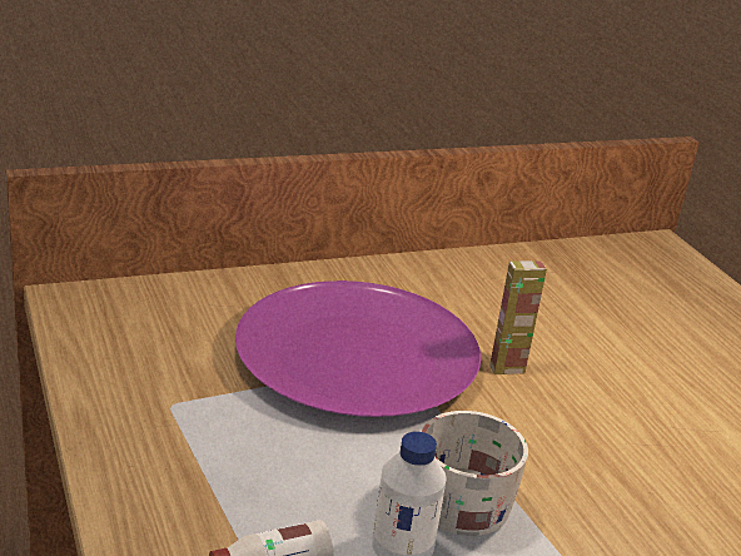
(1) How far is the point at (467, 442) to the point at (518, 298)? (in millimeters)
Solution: Roughly 204 mm
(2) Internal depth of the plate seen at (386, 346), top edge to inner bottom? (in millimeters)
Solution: Roughly 21 mm
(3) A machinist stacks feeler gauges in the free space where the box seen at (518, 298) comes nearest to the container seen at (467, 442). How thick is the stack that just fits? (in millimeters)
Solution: Roughly 182 mm
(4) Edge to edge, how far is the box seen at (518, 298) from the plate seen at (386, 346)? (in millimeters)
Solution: Roughly 15 mm
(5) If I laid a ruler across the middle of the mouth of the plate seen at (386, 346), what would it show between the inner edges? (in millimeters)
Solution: Roughly 274 mm
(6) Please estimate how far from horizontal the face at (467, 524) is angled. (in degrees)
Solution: Roughly 84 degrees
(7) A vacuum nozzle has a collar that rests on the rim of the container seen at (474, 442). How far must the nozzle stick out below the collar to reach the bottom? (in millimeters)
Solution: Roughly 64 mm
